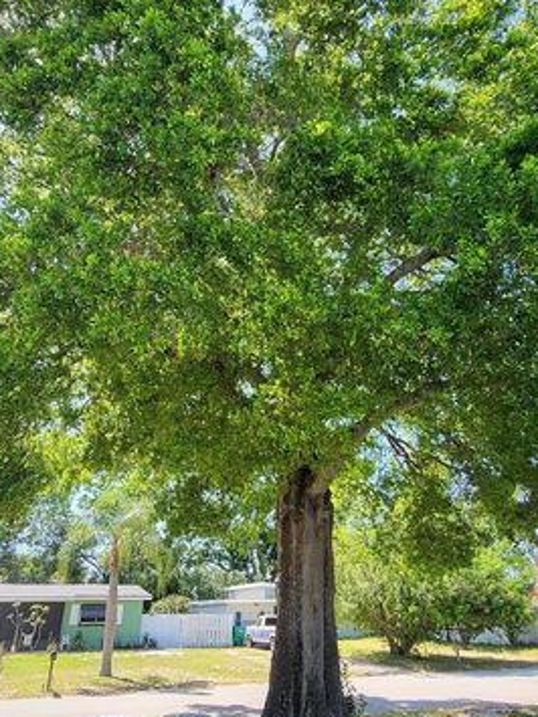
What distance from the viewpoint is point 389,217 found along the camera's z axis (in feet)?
23.0

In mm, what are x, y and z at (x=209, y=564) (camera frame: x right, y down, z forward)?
(-4734, 16374, 52611)

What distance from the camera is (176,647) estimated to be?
36.4 m

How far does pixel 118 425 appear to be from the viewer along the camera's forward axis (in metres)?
10.4

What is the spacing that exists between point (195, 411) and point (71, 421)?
217 cm

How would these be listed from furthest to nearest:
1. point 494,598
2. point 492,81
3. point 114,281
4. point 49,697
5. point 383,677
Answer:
point 494,598
point 383,677
point 49,697
point 492,81
point 114,281

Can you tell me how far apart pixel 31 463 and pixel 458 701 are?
12.7 metres

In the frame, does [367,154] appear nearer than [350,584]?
Yes

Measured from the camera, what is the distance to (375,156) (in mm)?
6715

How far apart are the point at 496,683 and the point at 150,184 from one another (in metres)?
20.0

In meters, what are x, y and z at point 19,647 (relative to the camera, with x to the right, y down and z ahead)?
(-12.55, 14.54, 33.36)

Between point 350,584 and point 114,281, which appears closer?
point 114,281

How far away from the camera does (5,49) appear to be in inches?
296

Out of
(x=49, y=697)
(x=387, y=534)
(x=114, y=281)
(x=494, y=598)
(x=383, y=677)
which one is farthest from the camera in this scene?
(x=494, y=598)

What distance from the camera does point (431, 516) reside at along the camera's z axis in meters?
13.2

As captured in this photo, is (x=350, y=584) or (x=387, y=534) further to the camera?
(x=350, y=584)

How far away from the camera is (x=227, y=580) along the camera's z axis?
2194 inches

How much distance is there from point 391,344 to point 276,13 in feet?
16.7

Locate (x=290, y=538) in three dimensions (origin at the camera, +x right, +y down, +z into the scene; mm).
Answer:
(355, 3018, 11111)

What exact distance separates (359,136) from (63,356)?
15.1 feet

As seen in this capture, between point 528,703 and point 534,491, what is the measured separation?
30.7ft

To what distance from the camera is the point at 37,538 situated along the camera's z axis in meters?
49.8

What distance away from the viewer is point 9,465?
424 inches
